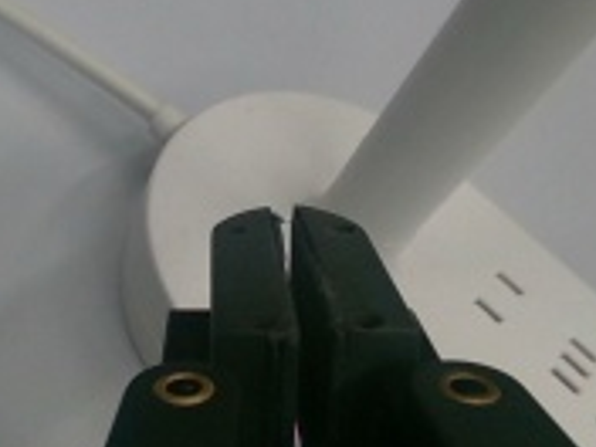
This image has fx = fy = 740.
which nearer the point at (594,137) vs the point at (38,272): the point at (38,272)
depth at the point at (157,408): 66 mm
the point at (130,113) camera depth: 220 mm
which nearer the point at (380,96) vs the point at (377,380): the point at (377,380)
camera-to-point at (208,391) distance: 69 mm
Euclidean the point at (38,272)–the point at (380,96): 145 mm
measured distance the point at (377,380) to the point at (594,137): 263 mm
